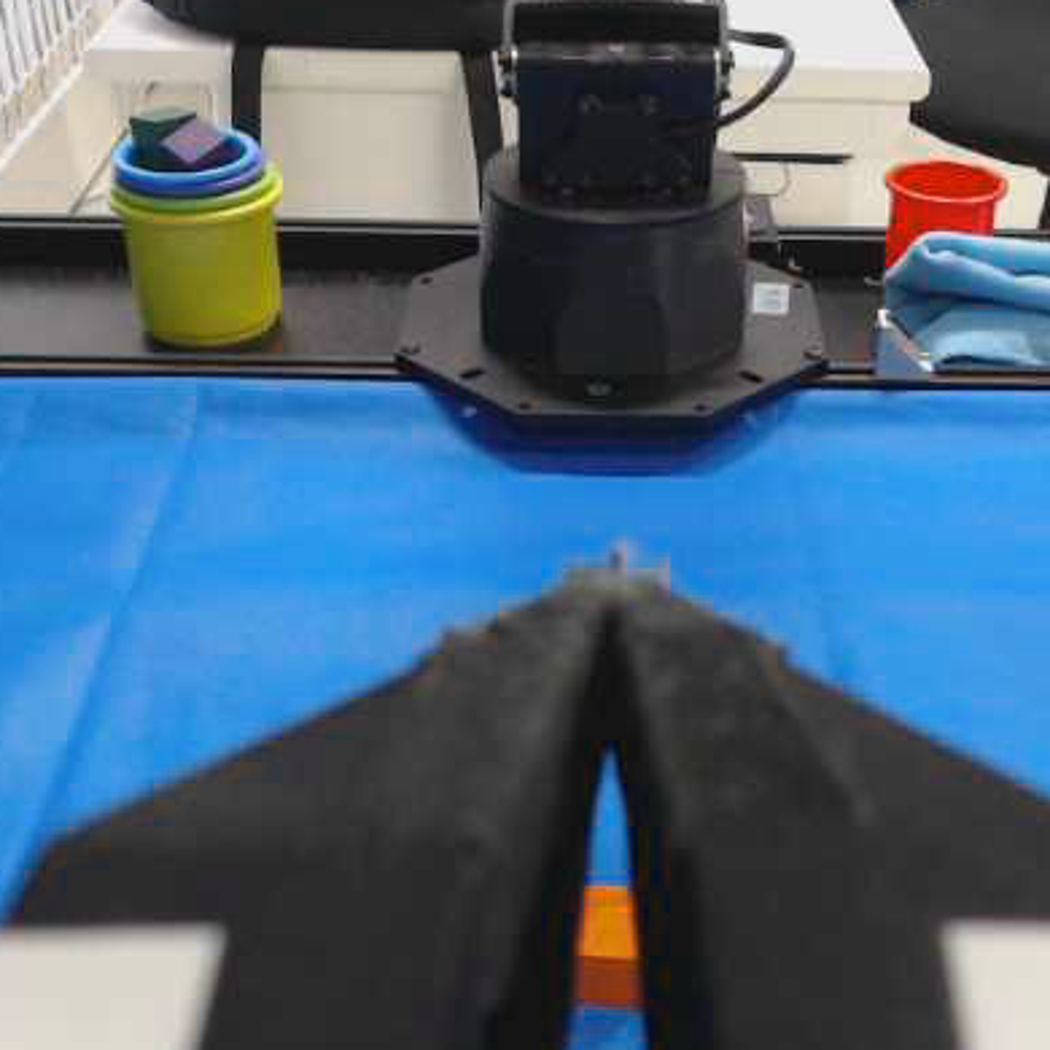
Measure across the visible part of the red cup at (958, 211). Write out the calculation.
Actual size ≈ 5.3 cm
Opposite edges: (889, 211), (997, 211)
Apparent size = 997 - 889 = 108 px
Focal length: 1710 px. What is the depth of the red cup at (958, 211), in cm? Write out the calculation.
Distance from the camera = focal length · actual size / apparent size = 1710 · 5.3 / 108 = 83.9 cm
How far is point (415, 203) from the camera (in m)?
1.395
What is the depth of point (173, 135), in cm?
79.1
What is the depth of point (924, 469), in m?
0.705
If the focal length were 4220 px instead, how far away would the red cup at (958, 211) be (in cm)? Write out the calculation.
Distance from the camera = focal length · actual size / apparent size = 4220 · 5.3 / 108 = 207.1 cm
